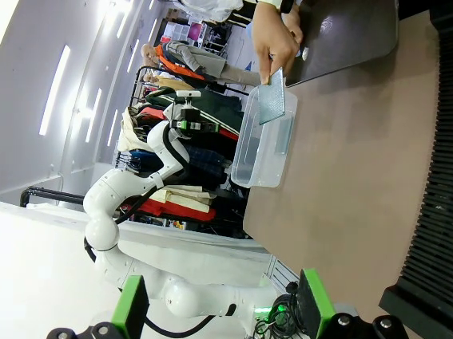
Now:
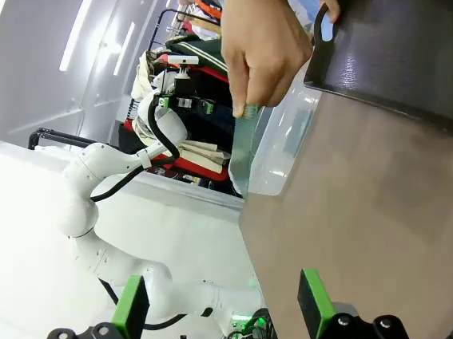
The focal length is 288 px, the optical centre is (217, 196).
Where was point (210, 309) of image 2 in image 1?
[234, 306]
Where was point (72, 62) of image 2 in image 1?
[50, 127]
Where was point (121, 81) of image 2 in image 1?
[92, 148]
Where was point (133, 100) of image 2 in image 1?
[119, 153]
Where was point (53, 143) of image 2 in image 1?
[45, 200]
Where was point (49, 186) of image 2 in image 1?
[46, 239]
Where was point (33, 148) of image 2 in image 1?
[24, 206]
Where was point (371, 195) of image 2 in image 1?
[351, 147]
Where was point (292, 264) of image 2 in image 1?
[304, 225]
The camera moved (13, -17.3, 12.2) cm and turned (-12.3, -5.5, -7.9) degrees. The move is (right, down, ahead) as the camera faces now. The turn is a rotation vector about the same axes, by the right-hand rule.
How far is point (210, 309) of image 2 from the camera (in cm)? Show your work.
In image 1: (234, 306)
Lens distortion: too large to triangulate
Estimated depth: about 85.6 cm
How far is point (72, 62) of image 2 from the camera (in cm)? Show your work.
In image 1: (50, 127)
Lens distortion: too large to triangulate
Estimated depth: about 289.4 cm
